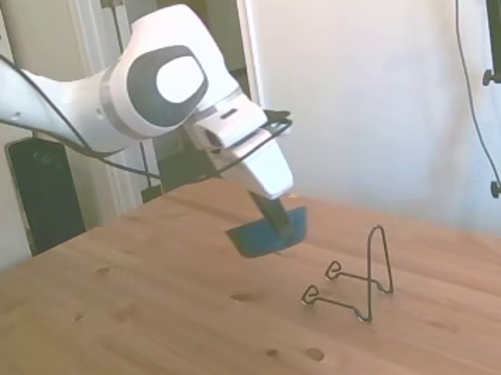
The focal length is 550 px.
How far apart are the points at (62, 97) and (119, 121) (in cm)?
8.9
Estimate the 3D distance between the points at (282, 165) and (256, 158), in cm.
3.4
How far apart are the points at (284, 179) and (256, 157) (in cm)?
4.3
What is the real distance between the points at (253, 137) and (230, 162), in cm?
9.0
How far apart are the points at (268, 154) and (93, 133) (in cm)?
20.0
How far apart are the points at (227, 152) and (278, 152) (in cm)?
6.2
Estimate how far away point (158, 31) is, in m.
0.635
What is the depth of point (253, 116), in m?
0.647
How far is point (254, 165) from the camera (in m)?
0.636
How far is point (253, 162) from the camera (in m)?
0.636
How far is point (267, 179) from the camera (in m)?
0.640
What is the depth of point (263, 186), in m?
0.640
